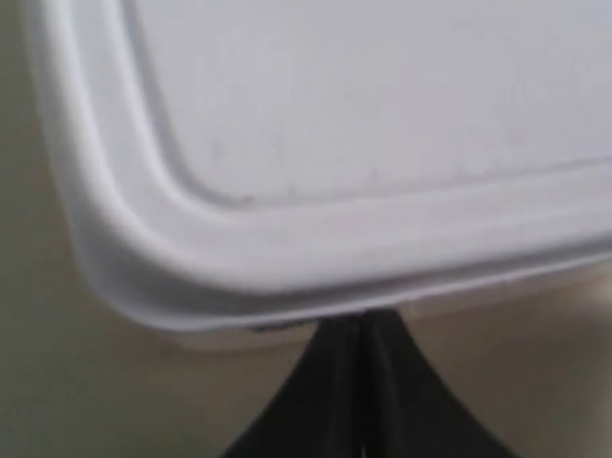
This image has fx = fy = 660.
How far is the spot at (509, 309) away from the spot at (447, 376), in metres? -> 0.026 m
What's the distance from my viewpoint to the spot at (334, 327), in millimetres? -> 107 mm
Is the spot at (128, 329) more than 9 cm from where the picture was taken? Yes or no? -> Yes
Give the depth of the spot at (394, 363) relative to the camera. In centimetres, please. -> 9.5 cm
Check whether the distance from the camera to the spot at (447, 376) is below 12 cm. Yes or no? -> No
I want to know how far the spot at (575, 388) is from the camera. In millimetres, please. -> 168 mm
